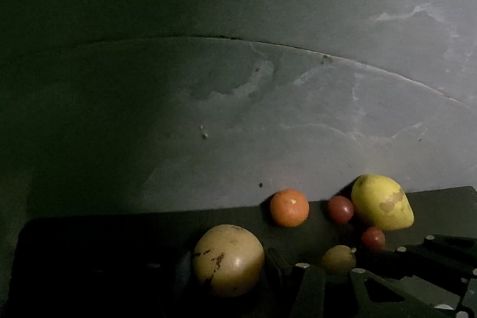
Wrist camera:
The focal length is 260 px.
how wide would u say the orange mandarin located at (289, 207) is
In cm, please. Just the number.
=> 3.3
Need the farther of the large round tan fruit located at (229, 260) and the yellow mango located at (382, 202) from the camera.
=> yellow mango
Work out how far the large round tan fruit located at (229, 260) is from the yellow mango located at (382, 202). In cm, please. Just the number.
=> 14.5
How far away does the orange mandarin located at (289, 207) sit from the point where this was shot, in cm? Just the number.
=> 19.6
